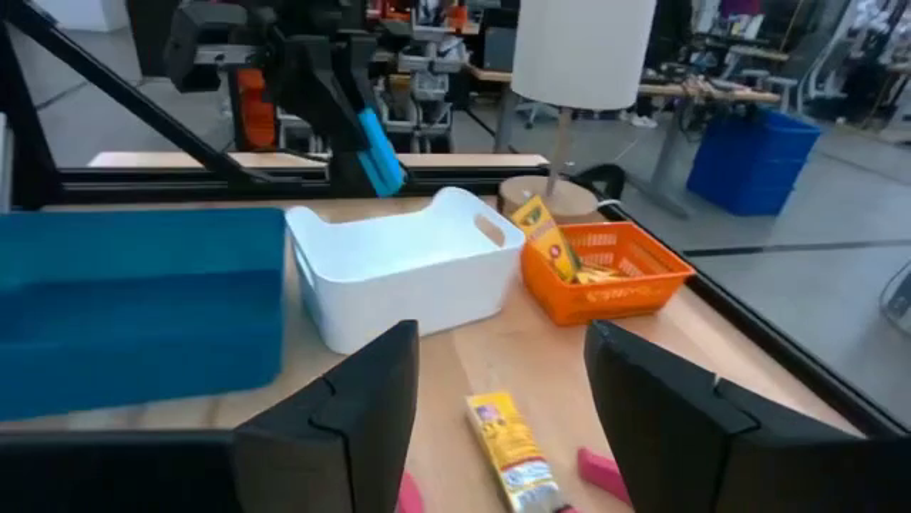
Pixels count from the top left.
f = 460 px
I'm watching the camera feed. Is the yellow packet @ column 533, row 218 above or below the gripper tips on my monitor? above
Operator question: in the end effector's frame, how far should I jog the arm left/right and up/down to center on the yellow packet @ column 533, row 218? right by 67 mm, down by 76 mm
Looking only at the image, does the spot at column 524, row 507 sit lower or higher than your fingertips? lower
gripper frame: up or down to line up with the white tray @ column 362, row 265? down
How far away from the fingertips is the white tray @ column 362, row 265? roughly 395 mm
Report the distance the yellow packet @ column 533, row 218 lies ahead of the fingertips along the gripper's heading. roughly 370 mm
